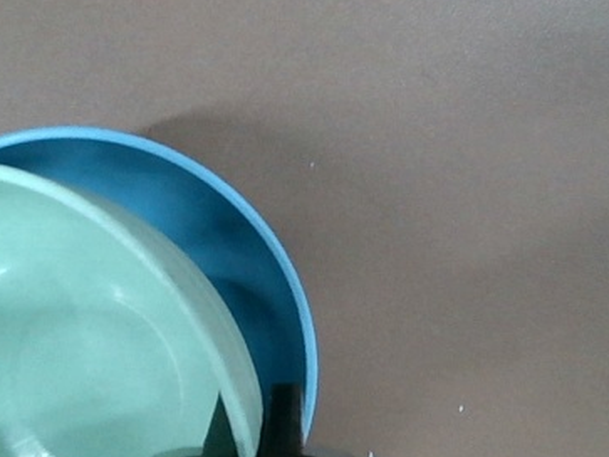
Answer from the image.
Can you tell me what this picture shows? A pale green bowl sits in or over a blue bowl on a plain brown surface, with dark gripper tips poking in at the bottom edge.
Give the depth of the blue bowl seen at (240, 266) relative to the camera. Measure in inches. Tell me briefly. 8.7 in from the camera.
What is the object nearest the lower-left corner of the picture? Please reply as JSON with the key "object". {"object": "pale green bowl"}
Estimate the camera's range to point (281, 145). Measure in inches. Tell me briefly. Looks like 8.8 in.
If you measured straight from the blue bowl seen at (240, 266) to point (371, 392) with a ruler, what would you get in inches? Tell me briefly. Somewhere around 2.6 in.
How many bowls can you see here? There are two bowls.
